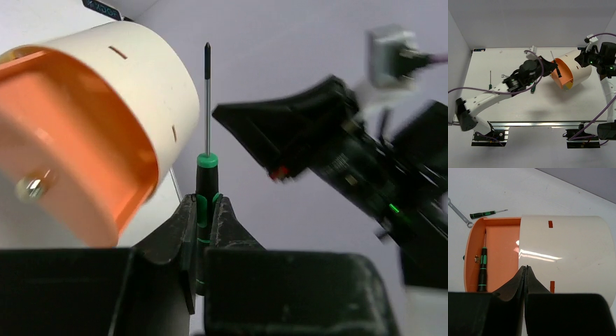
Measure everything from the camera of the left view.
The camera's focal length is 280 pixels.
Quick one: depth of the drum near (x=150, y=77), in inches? Roughly 13 in.
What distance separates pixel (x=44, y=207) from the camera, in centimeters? Somewhere near 25 cm.
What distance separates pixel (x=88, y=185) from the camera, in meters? It's about 0.23 m away.
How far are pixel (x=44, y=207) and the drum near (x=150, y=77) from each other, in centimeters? Just about 18 cm.
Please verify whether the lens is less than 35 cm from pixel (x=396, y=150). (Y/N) Y.
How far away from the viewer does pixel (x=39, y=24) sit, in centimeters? Approximately 51 cm.
